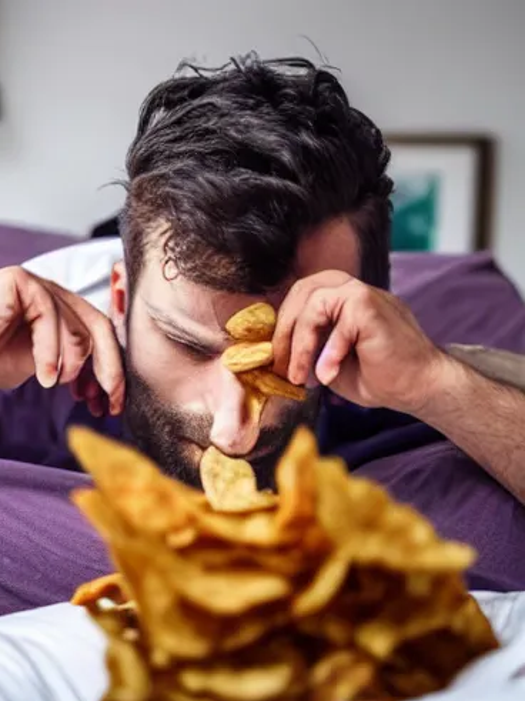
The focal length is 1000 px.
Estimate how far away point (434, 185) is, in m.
1.21
